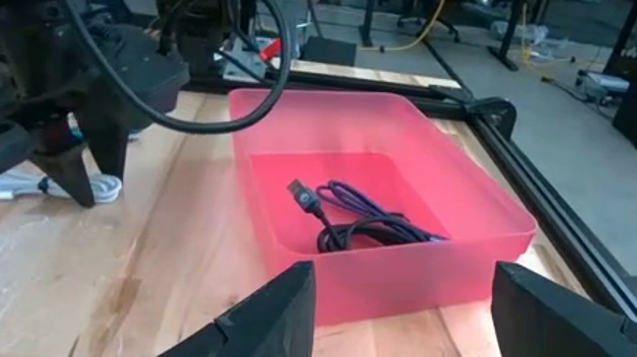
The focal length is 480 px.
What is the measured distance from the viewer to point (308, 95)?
49.6cm

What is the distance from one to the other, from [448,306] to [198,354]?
0.977ft

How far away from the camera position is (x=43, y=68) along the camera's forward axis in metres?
0.320

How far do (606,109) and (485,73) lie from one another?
1.006 m

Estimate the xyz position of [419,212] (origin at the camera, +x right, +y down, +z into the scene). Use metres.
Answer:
(0.095, 0.032, 0.443)

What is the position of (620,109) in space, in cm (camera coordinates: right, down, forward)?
(212.7, -49.6, 319.9)

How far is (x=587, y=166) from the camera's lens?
8.481 feet

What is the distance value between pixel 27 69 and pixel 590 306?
1.129 ft

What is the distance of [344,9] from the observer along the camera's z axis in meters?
5.032

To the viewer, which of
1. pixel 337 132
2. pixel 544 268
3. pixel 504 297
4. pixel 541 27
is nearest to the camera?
pixel 504 297

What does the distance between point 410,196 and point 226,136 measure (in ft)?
0.686

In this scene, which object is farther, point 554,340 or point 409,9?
point 409,9

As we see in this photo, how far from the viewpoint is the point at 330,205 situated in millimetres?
436

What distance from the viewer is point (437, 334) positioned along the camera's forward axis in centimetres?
31.1

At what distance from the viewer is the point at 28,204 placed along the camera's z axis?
39.0 centimetres

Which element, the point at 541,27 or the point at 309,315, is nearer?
the point at 309,315

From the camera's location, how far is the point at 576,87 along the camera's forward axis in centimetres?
385.8

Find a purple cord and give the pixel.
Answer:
[344,196]
